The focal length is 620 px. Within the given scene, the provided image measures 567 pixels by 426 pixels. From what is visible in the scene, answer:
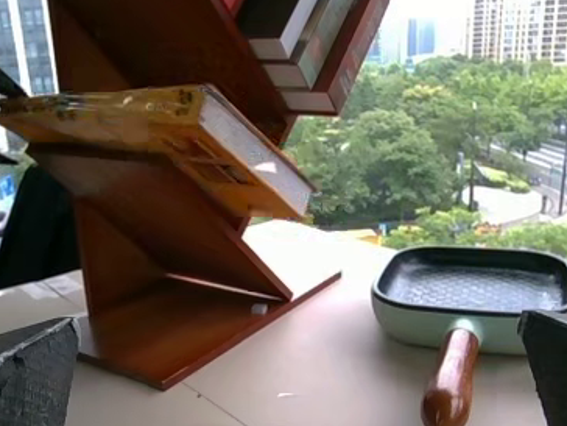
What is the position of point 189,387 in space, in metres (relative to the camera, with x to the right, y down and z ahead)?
(-0.070, 0.130, 0.446)

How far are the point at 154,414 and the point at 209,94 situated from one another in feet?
0.717

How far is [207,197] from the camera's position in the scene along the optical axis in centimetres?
47.9

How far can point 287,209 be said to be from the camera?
0.469 meters

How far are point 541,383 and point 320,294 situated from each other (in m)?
0.509

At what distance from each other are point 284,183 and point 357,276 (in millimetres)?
232

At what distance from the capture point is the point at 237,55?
465mm

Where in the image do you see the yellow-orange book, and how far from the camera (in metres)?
(156, 131), 0.393 metres

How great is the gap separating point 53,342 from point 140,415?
352 millimetres

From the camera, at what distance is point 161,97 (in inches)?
14.55

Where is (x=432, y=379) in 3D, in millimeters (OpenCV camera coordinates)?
(89, 100, 369)

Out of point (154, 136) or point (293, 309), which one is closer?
point (154, 136)

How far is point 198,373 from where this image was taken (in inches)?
18.24

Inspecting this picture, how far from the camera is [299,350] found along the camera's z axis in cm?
49.4

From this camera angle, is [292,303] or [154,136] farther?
[292,303]

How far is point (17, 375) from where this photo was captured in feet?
0.244

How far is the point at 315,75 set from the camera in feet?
1.589
